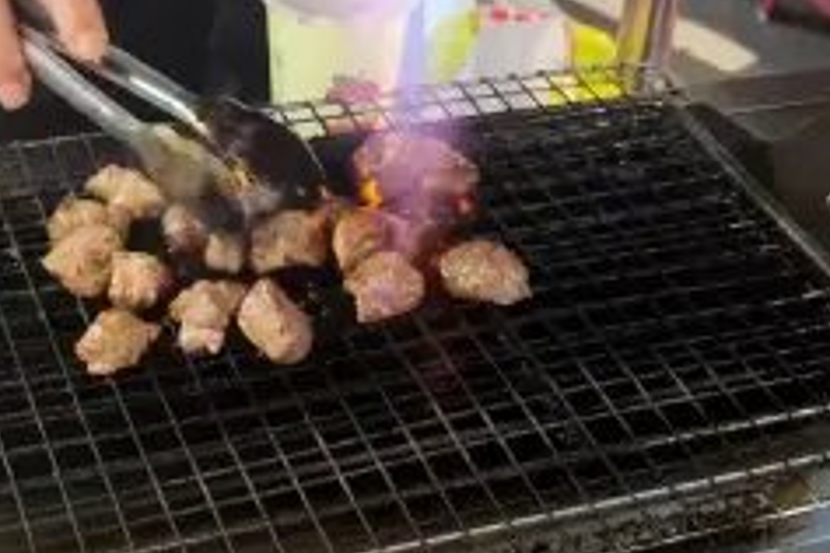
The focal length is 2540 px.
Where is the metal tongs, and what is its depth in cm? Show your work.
Position in the image: (201, 141)
Edge pixels: (19, 29), (306, 204)
Span in the image = sqrt((306 - 19)^2 + (204 - 29)^2) = 336 px
True span: about 15.6 cm
Depth = focal length * true span / span in the image = 2540 * 15.6 / 336 = 117.9 cm
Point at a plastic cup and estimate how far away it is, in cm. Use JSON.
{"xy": [337, 26], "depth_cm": 137.6}
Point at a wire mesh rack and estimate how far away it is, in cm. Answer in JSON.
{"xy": [422, 400], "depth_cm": 108.6}
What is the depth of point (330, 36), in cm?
138.4
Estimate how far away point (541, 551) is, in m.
1.023
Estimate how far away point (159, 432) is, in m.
1.070
